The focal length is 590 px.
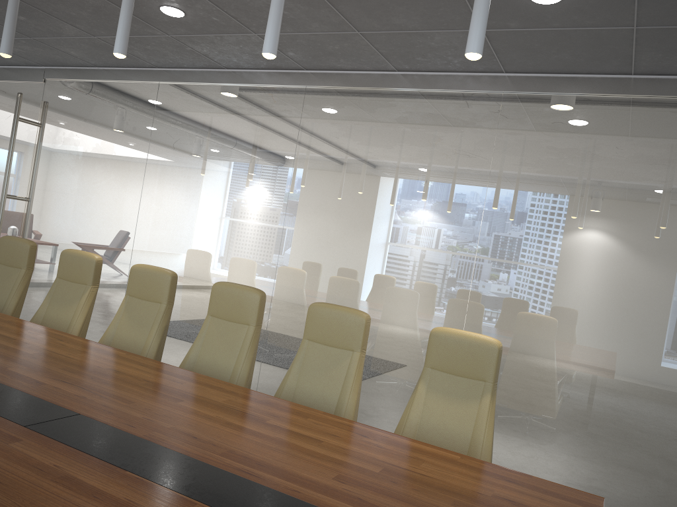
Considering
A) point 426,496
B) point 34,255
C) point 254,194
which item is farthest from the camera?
point 254,194

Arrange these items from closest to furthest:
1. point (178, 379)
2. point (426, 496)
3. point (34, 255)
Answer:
point (426, 496)
point (178, 379)
point (34, 255)

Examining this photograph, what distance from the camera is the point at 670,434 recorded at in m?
4.42

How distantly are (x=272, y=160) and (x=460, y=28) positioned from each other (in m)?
2.51

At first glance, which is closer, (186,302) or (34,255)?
(34,255)

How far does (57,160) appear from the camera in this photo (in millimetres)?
7555

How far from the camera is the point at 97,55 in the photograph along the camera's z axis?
6.71m

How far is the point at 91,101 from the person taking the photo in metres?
7.35

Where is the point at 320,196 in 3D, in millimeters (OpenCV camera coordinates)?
(-175, -570, 5849)

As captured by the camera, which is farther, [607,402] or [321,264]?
[321,264]

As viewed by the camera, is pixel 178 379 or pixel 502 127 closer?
pixel 178 379

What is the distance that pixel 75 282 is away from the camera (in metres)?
4.77

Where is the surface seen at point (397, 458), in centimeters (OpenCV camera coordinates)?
(26, 91, 259)

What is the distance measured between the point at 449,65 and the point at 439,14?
3.47 feet

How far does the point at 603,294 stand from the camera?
15.4 feet

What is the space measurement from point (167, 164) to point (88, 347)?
11.4ft

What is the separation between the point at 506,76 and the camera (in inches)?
201

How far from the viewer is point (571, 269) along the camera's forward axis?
15.7 feet

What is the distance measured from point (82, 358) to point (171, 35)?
11.3ft

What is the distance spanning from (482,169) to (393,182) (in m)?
0.84

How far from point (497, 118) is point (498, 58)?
55 cm

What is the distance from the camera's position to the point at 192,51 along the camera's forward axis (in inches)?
234

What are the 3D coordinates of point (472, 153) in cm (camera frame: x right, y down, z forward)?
(119, -89, 521)
